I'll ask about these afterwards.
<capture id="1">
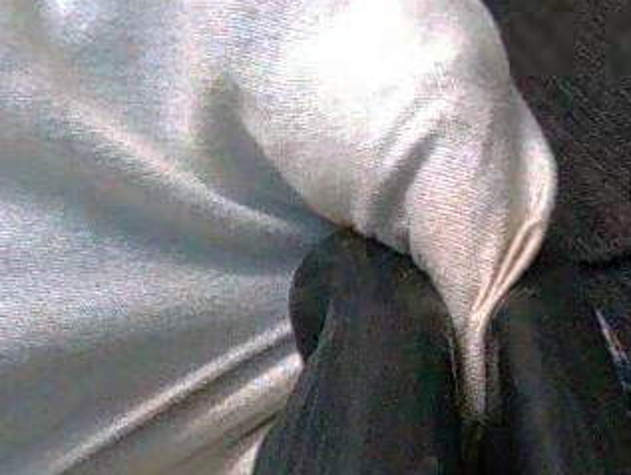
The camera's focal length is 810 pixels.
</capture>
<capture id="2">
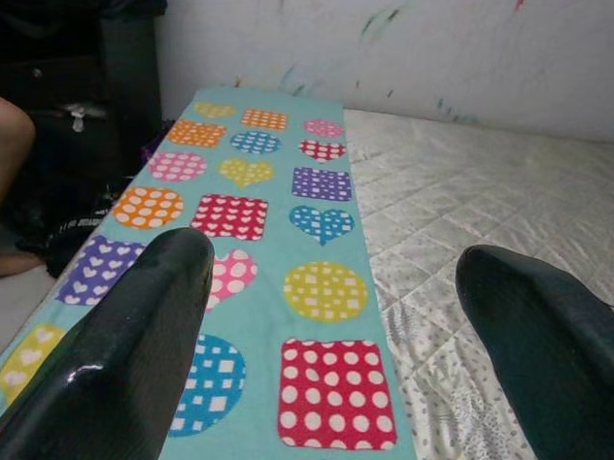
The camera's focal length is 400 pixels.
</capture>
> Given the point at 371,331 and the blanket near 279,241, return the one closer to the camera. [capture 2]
point at 371,331
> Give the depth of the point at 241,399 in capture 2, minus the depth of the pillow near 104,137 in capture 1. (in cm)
35.9
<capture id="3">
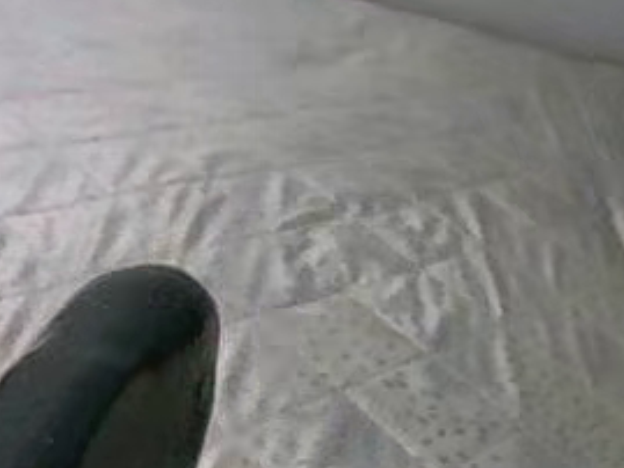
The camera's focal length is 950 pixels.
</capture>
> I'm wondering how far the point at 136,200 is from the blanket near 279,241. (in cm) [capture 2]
28.3
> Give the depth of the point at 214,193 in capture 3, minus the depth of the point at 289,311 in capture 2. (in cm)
31.5
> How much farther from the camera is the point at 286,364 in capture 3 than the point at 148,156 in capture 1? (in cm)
60.9
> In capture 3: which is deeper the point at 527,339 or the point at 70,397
point at 527,339
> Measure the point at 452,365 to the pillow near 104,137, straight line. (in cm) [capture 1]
4.7
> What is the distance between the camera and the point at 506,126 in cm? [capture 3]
117.6
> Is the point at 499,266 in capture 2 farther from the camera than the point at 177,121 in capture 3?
no
